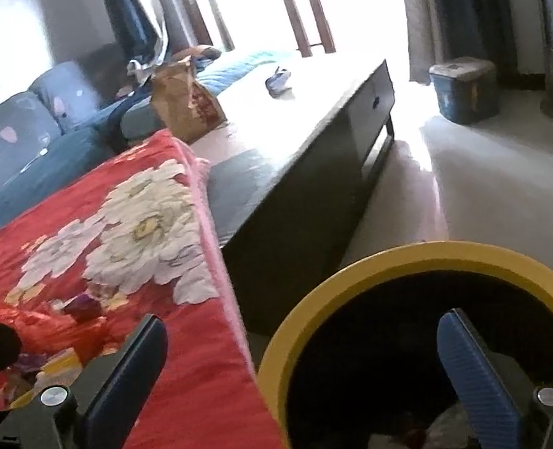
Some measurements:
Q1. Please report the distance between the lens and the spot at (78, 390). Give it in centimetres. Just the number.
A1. 7.5

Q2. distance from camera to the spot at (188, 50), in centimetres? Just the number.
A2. 254.0

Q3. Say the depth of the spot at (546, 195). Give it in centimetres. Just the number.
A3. 101.6

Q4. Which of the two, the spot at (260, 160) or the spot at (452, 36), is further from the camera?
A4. spot at (452, 36)

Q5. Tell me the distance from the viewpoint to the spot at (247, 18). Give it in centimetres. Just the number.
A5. 247.5

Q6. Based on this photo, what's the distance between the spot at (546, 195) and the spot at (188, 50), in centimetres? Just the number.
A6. 247.3

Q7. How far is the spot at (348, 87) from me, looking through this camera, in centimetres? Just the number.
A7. 112.0

